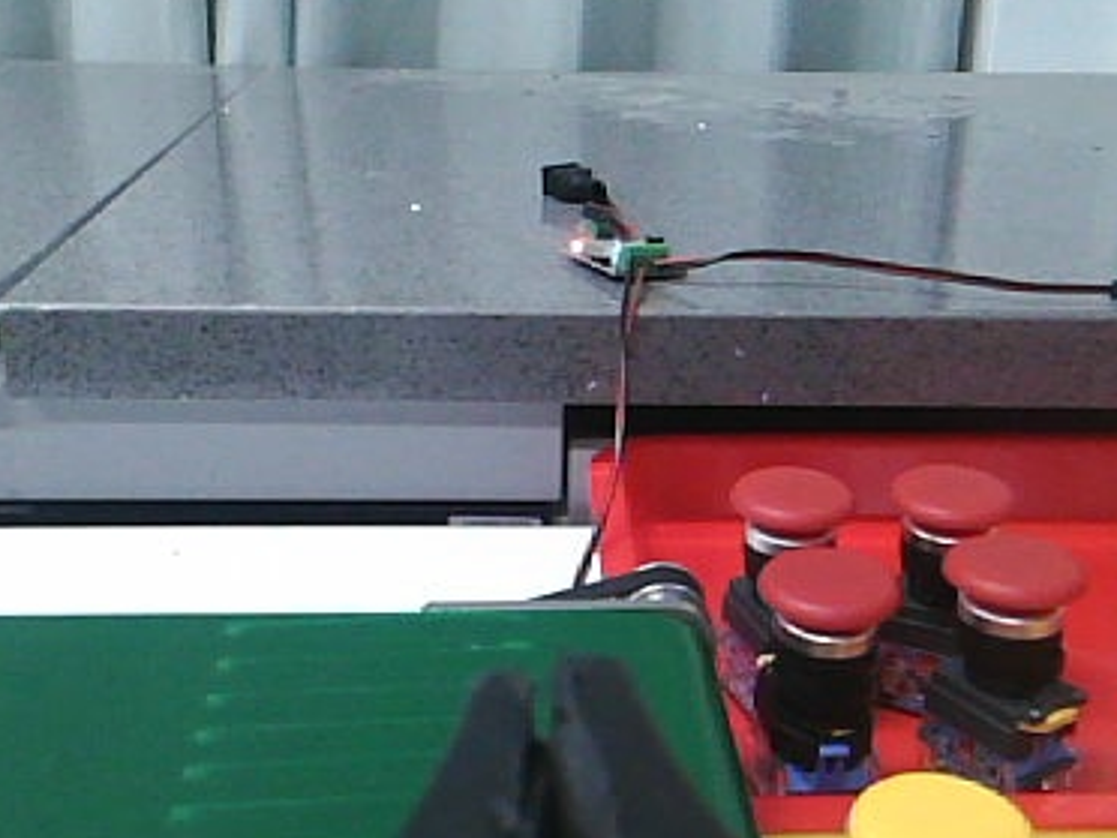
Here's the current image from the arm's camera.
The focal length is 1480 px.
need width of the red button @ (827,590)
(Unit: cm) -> 3.7
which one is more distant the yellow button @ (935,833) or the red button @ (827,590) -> red button
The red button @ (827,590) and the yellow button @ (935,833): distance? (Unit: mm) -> 99
